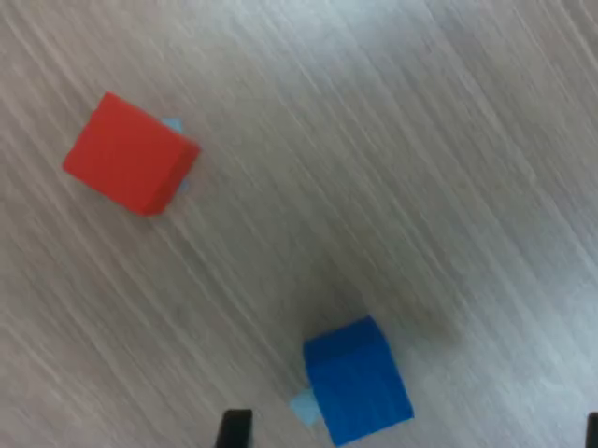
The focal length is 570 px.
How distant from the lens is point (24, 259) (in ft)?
0.603

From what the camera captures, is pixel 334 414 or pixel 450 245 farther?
pixel 450 245

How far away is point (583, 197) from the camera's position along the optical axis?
0.620 ft

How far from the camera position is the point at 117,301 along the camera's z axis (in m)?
0.186

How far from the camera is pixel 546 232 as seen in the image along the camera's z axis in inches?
7.46

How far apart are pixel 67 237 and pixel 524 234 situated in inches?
5.83

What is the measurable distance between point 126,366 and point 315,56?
0.117 m

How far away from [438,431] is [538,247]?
0.231 feet

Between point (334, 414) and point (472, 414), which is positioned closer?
point (334, 414)

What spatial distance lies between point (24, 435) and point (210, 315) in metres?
0.073

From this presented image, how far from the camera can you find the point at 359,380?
0.165 meters

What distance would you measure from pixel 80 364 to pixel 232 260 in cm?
6.0

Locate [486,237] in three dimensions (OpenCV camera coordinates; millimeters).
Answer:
(62, 4, 189)

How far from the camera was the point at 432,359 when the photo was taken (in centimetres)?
19.3

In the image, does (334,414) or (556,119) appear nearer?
(334,414)

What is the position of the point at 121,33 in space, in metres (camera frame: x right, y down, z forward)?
(-0.055, -0.060, 0.178)

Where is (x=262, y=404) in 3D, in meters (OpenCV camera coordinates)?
(-0.012, 0.060, 0.192)

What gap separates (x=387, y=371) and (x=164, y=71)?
0.113m

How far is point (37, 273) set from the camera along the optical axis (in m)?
0.184

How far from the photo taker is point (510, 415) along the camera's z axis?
0.196 meters

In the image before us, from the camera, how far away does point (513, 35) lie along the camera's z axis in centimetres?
18.2
